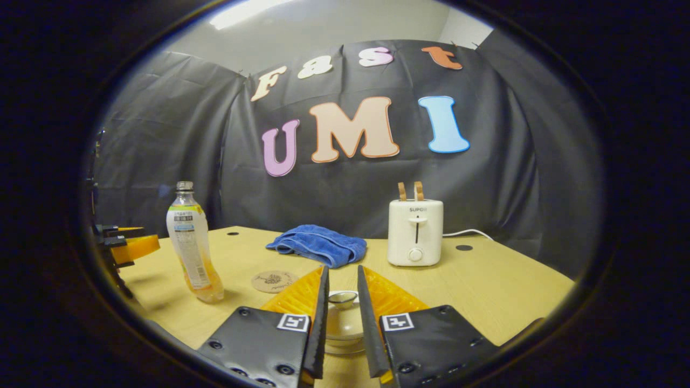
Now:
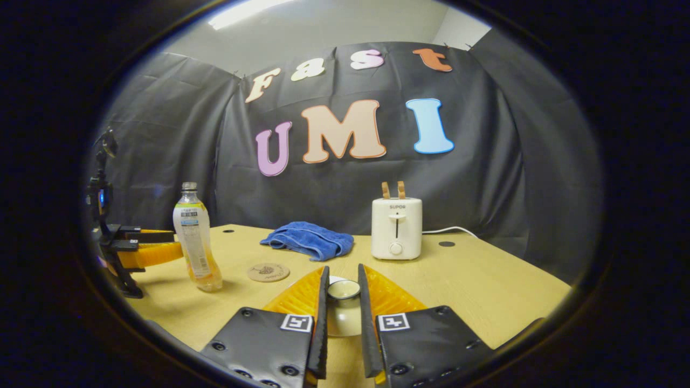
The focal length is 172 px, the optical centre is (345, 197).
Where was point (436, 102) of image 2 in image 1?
[450, 100]
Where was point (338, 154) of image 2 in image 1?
[349, 153]
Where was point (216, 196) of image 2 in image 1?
[221, 197]
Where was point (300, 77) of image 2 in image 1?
[307, 75]
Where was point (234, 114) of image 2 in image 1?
[240, 113]
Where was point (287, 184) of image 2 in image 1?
[295, 185]
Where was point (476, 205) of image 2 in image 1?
[492, 206]
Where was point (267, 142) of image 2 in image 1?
[274, 141]
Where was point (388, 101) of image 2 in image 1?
[400, 98]
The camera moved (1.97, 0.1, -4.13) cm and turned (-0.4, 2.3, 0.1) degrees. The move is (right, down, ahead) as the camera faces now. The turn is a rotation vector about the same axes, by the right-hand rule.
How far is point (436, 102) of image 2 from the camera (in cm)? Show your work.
Match in image 1: (450, 100)
Lens distortion: too large to triangulate
Estimated depth ≈ 63.4 cm
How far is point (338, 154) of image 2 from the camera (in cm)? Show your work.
Match in image 1: (349, 153)
Lens distortion: too large to triangulate
Estimated depth ≈ 78.7 cm
